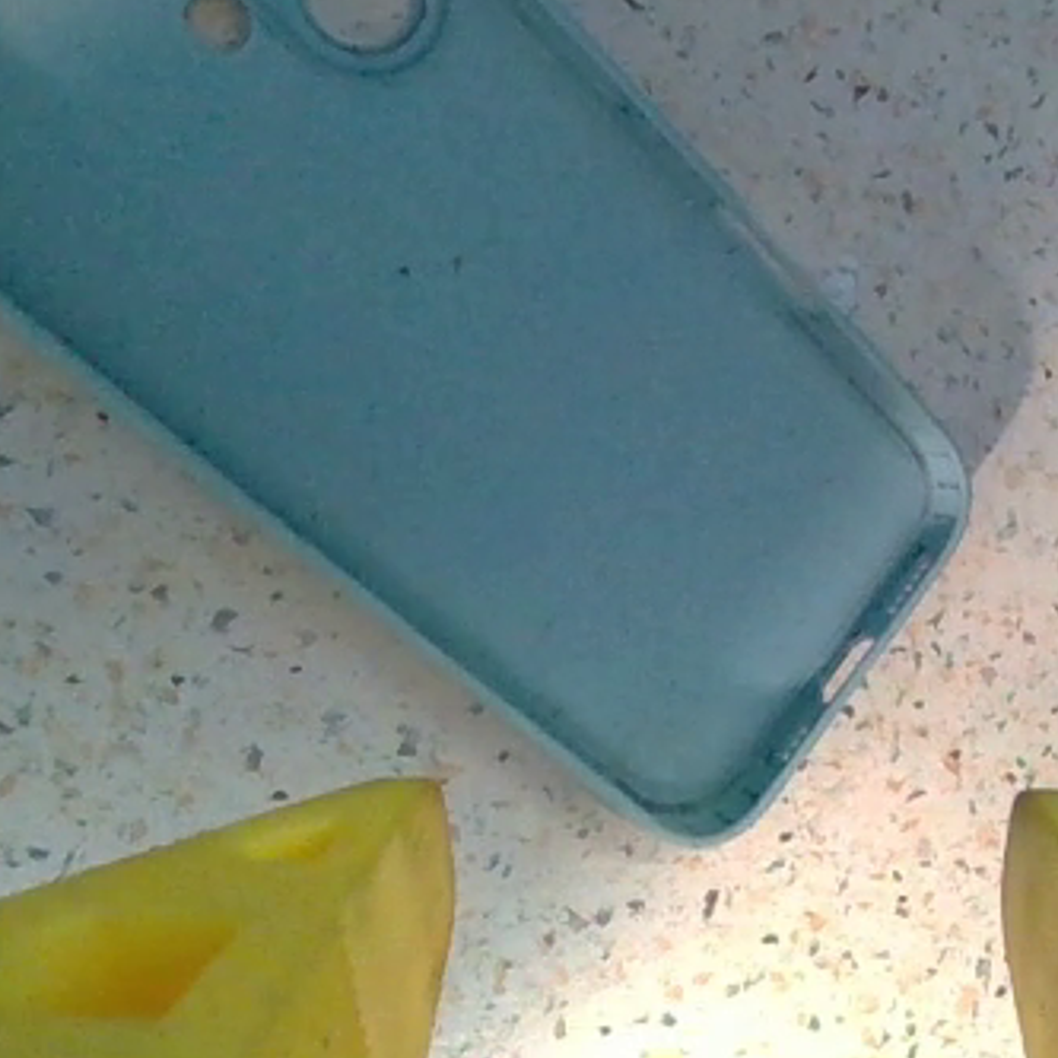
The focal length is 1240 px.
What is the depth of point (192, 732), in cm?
15.5
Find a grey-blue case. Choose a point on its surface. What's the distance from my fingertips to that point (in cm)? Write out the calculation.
Where the fingertips would meet: at (725, 853), depth ≈ 9.3 cm
Grey-blue case: at (424, 281), depth ≈ 16.5 cm
Forward = object depth - fingertip depth = 16.5 - 9.3 = 7.2 cm
Right of the fingertips ≈ -3.9 cm
Down from the fingertips ≈ -5.0 cm
Total distance = sqrt(forward^2 + right^2 + down^2) = sqrt(7.2^2 + (-3.9)^2 + (-5.0)^2) = 9.6 cm
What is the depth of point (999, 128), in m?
0.21
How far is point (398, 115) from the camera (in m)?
0.16
